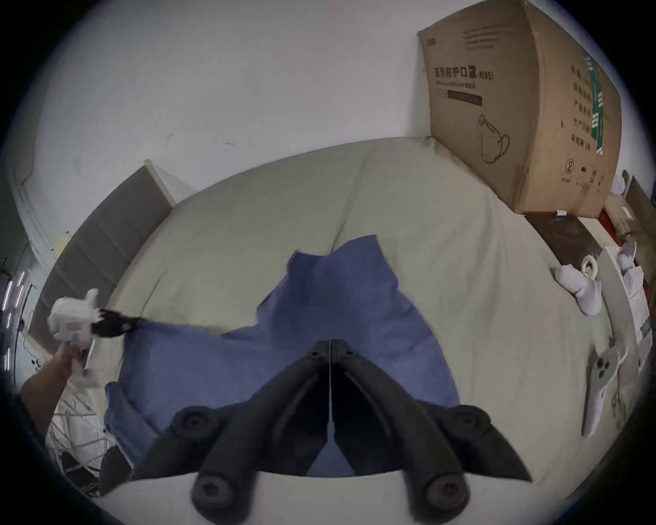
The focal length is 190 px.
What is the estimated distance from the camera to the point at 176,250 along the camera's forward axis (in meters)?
0.50

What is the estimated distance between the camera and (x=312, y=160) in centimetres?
66.3

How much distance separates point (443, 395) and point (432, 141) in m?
0.82

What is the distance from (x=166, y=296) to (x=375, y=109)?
3.163 feet

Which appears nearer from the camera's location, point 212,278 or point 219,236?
point 212,278

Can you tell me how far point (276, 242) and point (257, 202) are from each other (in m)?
0.24

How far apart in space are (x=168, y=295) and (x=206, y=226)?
0.26m

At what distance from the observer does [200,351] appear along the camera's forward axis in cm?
24.6

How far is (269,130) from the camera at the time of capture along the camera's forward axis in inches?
28.11

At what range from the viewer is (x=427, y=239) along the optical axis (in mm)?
290

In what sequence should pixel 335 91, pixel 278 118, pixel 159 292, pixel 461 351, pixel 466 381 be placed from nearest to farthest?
1. pixel 466 381
2. pixel 461 351
3. pixel 159 292
4. pixel 335 91
5. pixel 278 118

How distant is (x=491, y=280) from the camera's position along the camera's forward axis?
213mm

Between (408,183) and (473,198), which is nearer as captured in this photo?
(473,198)

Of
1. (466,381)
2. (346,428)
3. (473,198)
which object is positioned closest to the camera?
(346,428)

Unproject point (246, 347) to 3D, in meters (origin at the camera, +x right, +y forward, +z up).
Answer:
(-0.113, 0.237, -0.116)

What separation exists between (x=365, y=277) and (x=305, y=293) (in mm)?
87

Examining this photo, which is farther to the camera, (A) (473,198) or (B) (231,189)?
(B) (231,189)

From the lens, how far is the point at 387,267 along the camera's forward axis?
0.886 ft

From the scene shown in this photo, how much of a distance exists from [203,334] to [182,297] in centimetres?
14.1

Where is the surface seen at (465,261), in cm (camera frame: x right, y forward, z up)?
(20.6, 24.5, 0.2)

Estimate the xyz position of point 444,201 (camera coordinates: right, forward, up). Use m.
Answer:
(0.242, 0.344, 0.128)

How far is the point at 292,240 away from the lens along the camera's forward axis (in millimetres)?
365

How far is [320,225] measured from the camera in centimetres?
37.6
